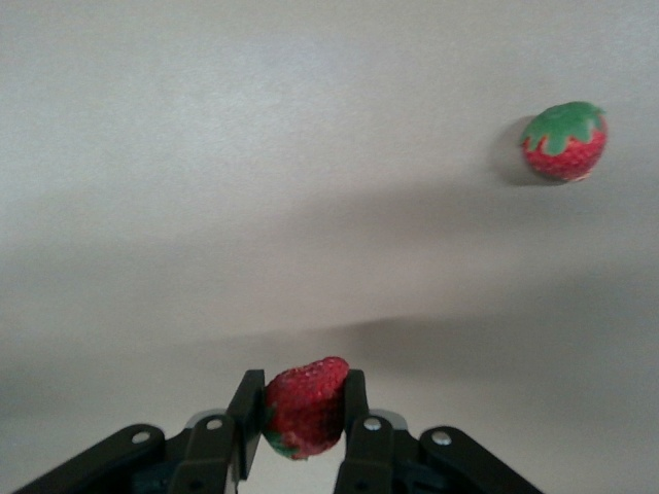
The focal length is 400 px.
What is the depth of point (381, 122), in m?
0.19
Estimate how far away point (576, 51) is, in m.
0.17
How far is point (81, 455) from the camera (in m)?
0.10
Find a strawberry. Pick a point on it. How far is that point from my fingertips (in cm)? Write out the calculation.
Where the fingertips would meet: pixel (305, 393), depth ≈ 16.4 cm
Strawberry: pixel (563, 141), depth ≈ 15.5 cm
Ahead = object depth - fingertip depth = 15.5 - 16.4 = -0.9 cm
Right of the fingertips ≈ 10.2 cm
Down from the fingertips ≈ -10.2 cm
Straight-line distance = √(ahead² + right² + down²) = √((-0.9)² + 10.2² + (-10.2)²) = 14.5 cm
